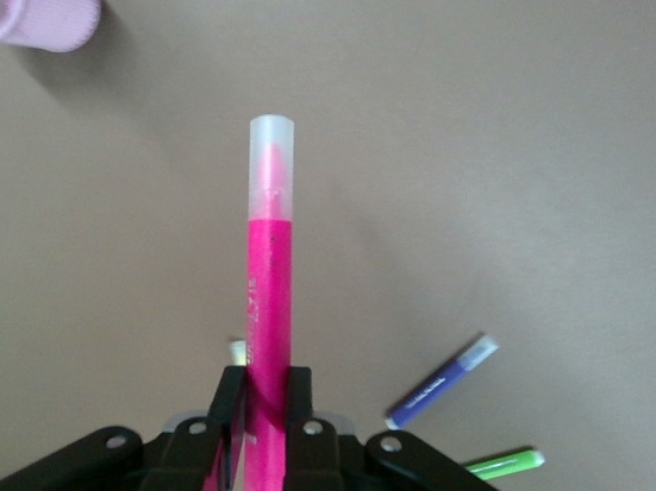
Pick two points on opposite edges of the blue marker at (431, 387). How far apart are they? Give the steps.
Physical span ≈ 13.4 cm
Edges: (387, 425), (491, 339)
Apparent span = √((491 − 387)² + (425 − 339)²) = 135 px
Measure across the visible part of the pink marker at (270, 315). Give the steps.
Physical span ≈ 1.5 cm
Edges: (246, 315), (289, 316)
Apparent span = √((289 − 246)² + (316 − 315)²) = 43 px
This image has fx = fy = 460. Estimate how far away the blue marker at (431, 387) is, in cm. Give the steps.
Depth = focal length × physical span ÷ apparent span = 460 × 13.4 ÷ 135 = 45.7 cm
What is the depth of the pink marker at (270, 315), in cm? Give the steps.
Depth = focal length × physical span ÷ apparent span = 460 × 1.5 ÷ 43 = 16.0 cm
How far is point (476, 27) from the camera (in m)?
0.343
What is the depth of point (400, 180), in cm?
38.7
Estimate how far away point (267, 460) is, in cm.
15.0
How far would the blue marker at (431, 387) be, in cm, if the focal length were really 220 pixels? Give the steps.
Depth = focal length × physical span ÷ apparent span = 220 × 13.4 ÷ 135 = 21.8 cm
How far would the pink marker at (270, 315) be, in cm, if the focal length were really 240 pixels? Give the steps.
Depth = focal length × physical span ÷ apparent span = 240 × 1.5 ÷ 43 = 8.4 cm
